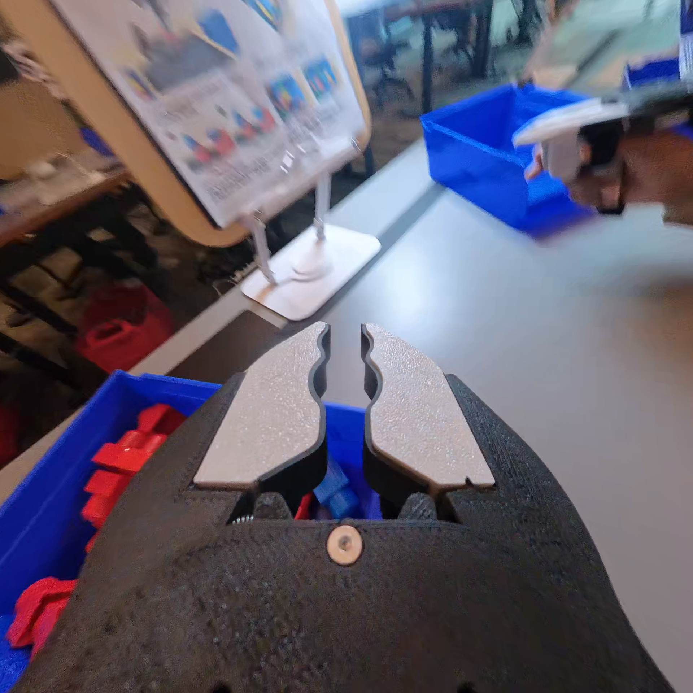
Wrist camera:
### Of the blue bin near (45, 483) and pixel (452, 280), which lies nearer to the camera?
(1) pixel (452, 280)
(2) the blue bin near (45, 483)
(2) the blue bin near (45, 483)

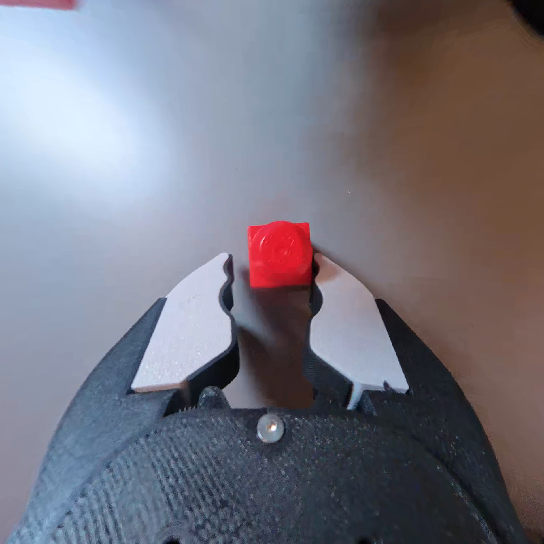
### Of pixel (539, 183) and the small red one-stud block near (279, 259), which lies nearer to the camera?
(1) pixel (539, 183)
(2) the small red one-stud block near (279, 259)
(2) the small red one-stud block near (279, 259)

